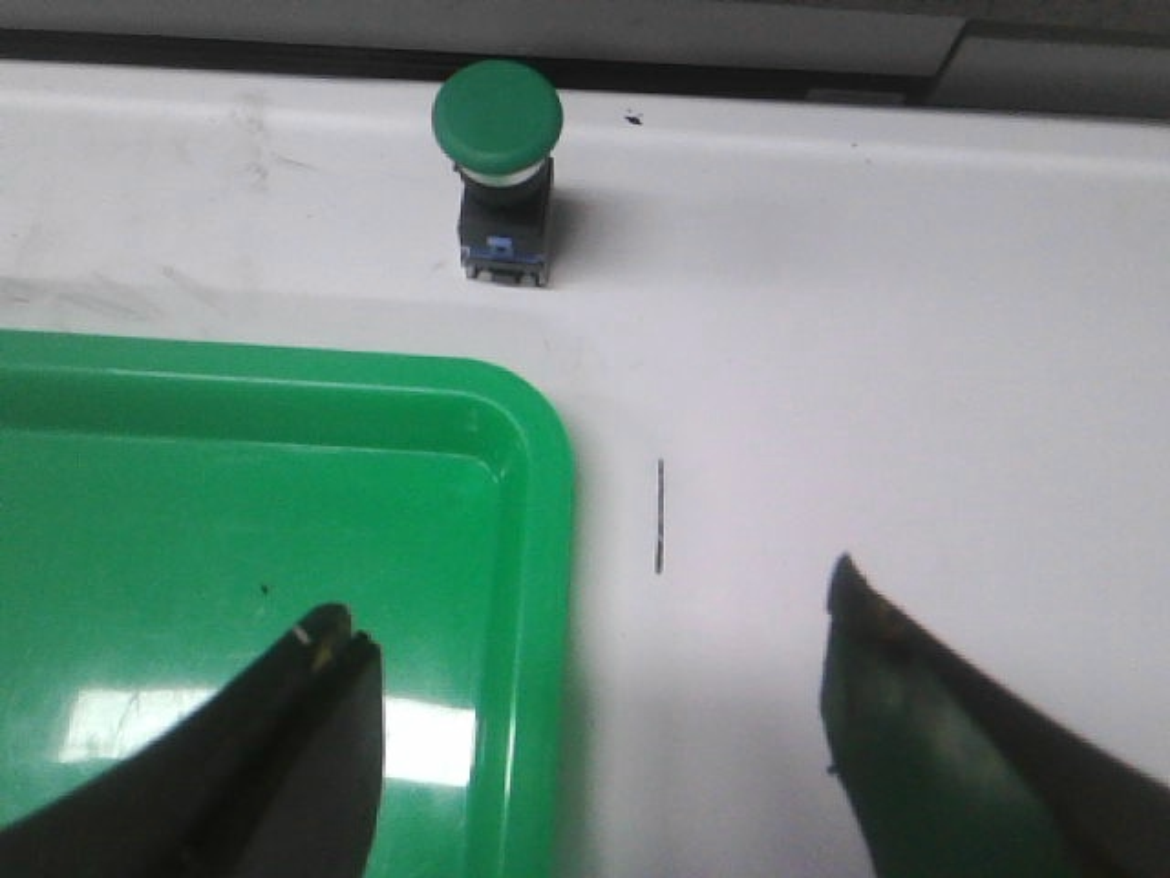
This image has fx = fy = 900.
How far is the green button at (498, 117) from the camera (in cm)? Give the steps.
Physical span ≈ 3.8 cm
Edges: (432, 117), (562, 117)
Span in the image = 562 - 432 = 130 px
Depth = focal length * physical span / span in the image = 900 * 3.8 / 130 = 26.3 cm
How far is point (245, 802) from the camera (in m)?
0.077
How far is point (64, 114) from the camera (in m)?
0.348
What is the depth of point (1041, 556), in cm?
30.2
